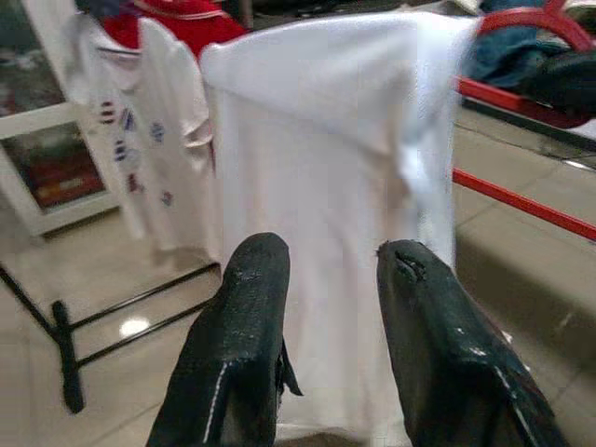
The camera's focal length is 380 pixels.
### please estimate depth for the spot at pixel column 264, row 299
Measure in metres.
0.070

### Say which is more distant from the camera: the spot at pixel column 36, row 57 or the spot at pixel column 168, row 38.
spot at pixel column 36, row 57

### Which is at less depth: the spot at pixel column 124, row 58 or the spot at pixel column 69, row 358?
spot at pixel column 124, row 58

